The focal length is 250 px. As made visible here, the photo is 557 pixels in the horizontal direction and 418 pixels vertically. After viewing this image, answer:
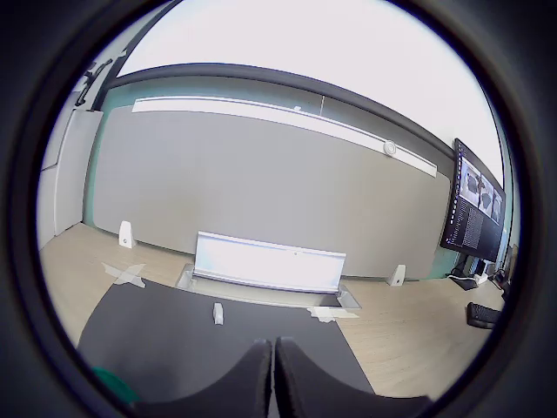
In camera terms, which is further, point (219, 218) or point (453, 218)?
point (453, 218)

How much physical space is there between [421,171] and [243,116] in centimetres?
45.3

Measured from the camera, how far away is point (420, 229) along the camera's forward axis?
0.554 metres

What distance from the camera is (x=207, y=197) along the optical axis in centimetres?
47.3

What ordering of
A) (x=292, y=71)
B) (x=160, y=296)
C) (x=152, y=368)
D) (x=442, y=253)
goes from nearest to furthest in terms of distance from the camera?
(x=152, y=368), (x=160, y=296), (x=292, y=71), (x=442, y=253)

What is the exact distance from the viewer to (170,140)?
0.439 metres

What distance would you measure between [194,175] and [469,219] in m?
0.818

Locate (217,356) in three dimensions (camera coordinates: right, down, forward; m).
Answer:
(-0.078, 0.172, 0.239)

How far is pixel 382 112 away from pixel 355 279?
1.369ft

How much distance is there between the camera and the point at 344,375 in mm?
232

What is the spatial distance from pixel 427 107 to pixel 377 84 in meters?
0.186

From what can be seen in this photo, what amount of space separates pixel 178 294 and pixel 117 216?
27.3cm

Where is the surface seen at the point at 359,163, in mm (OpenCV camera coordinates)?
(167, -113, 497)

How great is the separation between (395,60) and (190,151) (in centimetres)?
59.4

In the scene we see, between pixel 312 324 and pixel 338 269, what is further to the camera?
pixel 338 269

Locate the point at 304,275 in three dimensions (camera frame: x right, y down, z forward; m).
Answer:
(0.049, 0.126, 0.511)

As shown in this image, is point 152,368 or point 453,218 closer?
point 152,368

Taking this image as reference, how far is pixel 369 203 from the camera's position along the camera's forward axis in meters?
0.518

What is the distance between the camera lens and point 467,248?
56.6cm

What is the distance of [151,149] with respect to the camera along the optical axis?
43.6cm

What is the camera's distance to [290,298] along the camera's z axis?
50.3 cm

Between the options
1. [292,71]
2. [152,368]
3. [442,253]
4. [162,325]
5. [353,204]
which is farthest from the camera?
[442,253]

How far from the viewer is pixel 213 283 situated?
1.580 ft
